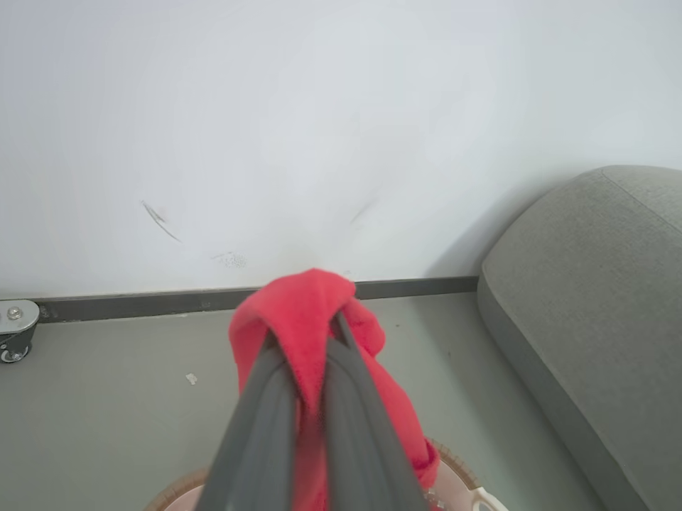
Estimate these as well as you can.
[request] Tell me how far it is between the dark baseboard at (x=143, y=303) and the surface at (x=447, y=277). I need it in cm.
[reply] Roughly 53.6 cm in a straight line.
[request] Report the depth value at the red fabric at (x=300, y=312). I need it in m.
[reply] About 0.081 m.
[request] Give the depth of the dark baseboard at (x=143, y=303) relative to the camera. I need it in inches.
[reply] The depth is 19.3 in.
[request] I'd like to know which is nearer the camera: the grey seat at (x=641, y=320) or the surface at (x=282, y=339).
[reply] The surface at (x=282, y=339), I think.
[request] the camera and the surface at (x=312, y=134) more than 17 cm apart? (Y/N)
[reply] Y
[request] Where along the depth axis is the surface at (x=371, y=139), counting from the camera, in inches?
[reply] Approximately 16.4 in.
